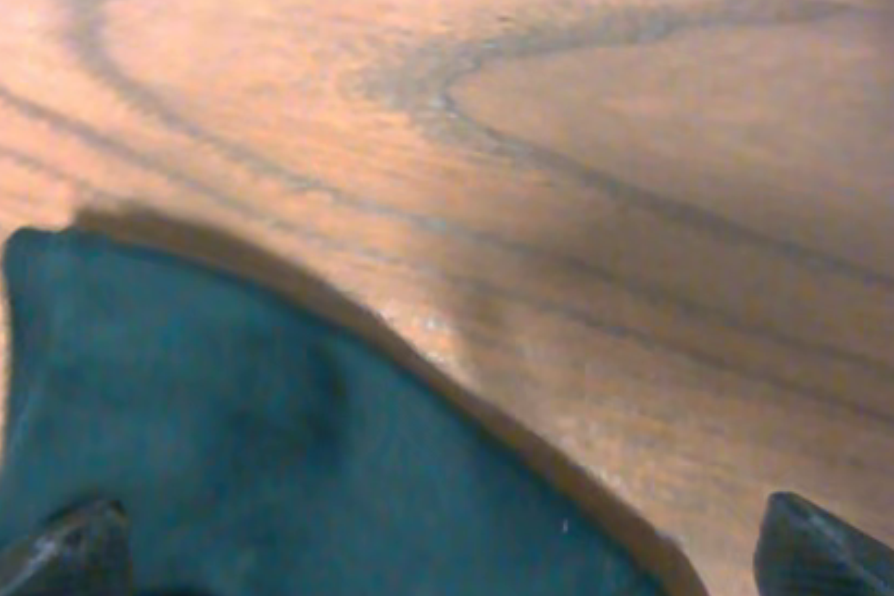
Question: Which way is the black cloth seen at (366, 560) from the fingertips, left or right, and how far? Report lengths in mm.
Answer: left 17 millimeters

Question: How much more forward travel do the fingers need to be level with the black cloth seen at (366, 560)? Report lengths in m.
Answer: around 0.053 meters

